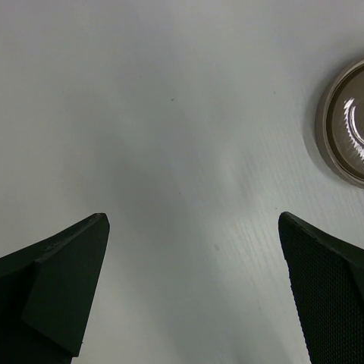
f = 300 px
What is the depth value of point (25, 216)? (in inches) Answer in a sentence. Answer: Relative to the camera, point (25, 216) sits at a depth of 10.7 inches.
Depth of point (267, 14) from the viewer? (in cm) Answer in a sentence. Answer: Measured from the camera, point (267, 14) is 23.6 centimetres away.
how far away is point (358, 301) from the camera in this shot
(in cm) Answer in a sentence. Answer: Along the camera's viewing axis, point (358, 301) is 7.6 centimetres out.
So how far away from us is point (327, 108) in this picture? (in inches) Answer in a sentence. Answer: Point (327, 108) is at a depth of 9.2 inches.
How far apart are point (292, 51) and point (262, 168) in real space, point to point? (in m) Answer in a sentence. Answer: The 3D distance between point (292, 51) and point (262, 168) comes to 0.099 metres.
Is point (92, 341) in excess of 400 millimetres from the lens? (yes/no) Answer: No
